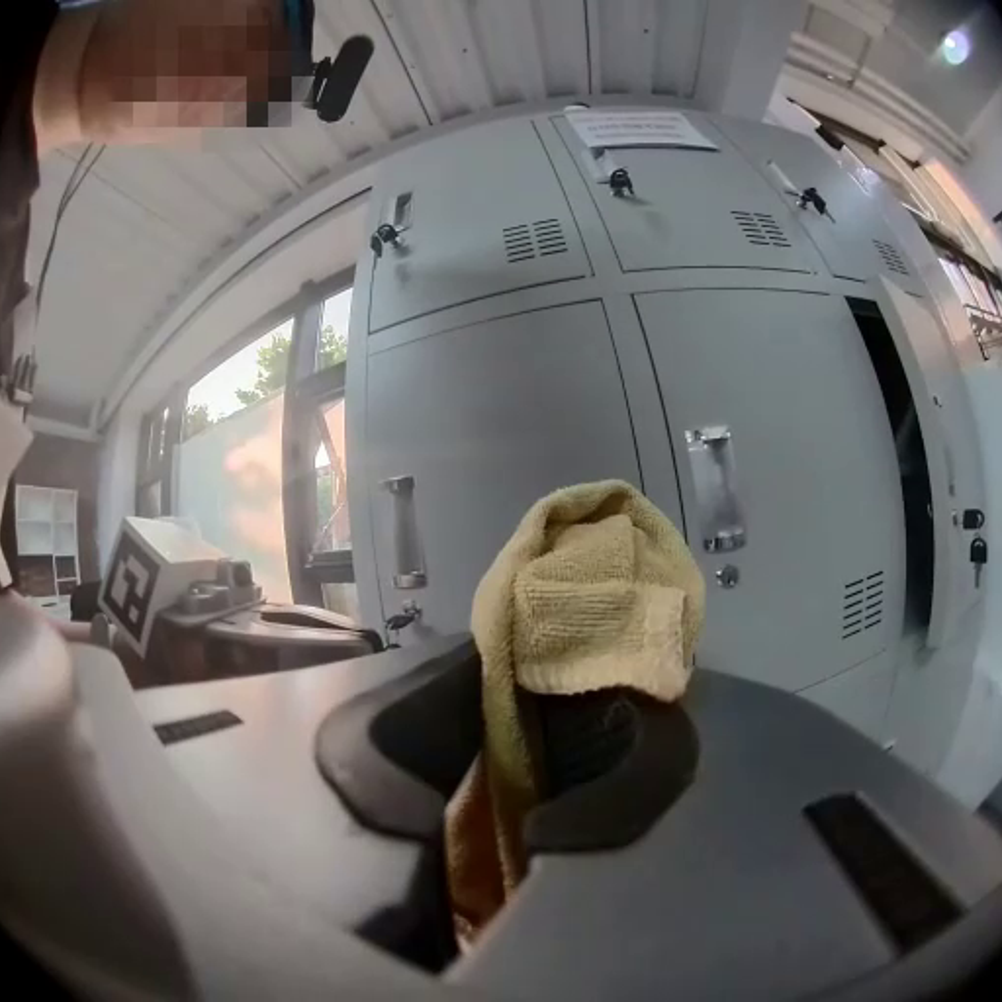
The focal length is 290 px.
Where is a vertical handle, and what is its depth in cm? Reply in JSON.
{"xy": [408, 550], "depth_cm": 27.5}
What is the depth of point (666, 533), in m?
0.100
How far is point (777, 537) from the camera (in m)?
0.213
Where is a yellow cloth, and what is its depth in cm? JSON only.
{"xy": [590, 599], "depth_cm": 8.1}
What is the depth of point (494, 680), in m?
0.083
